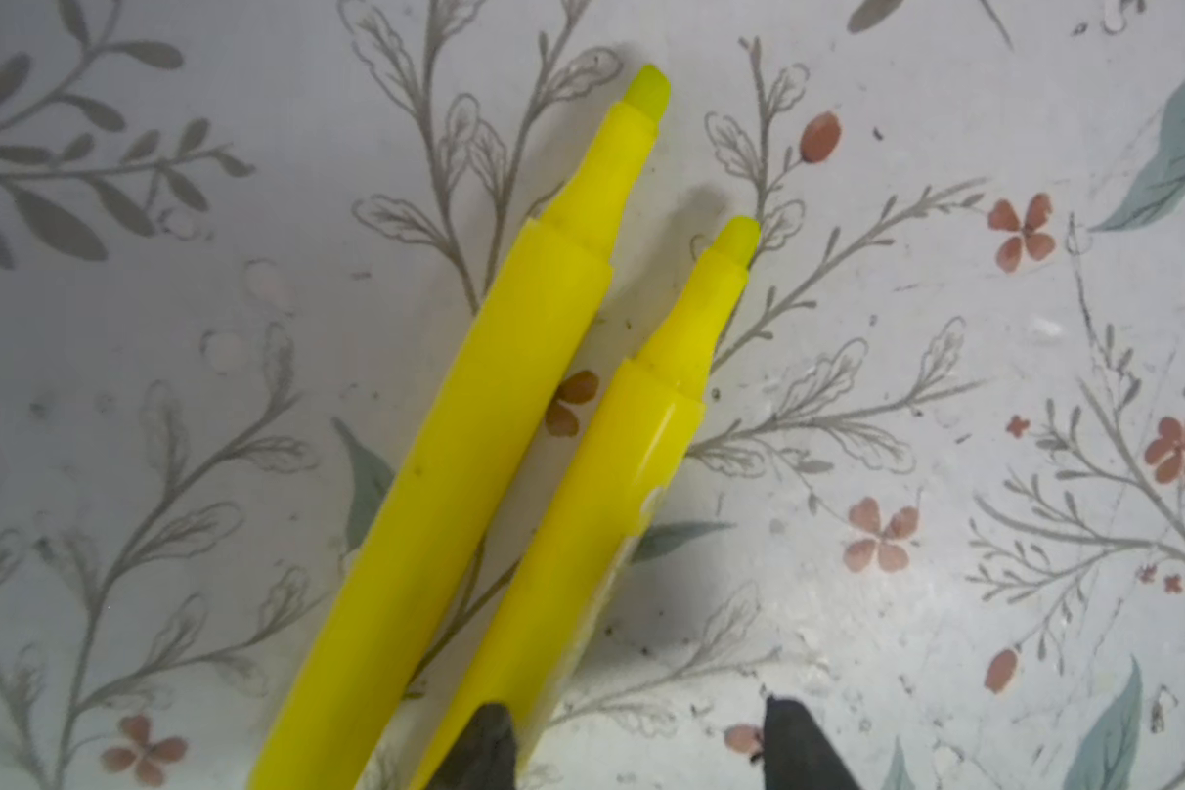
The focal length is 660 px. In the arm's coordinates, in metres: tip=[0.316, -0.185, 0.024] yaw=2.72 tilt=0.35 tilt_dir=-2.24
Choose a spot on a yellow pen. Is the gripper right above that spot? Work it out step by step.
Yellow pen: at (536, 316)
Where the gripper would land: (650, 677)
Offset right in the image: about -0.016 m
Offset up in the image: about 0.057 m
Image right, in the arm's axes = (cos(yaw), sin(yaw)) = (cos(2.72), sin(2.72)) = (-0.912, 0.409)
Image up, in the arm's axes = (-sin(yaw), cos(yaw)) = (-0.409, -0.912)
Move = offset right * image right + offset up * image up = -0.016 * (-0.912, 0.409) + 0.057 * (-0.409, -0.912) = (-0.009, -0.059) m
Goal = tip + move = (0.316, -0.185) + (-0.009, -0.059) = (0.307, -0.244) m
Distance to move = sqrt((-0.009)^2 + (-0.059)^2) = 0.060 m
Lined up (within 0.02 m)? 0.060 >= 0.02, so no
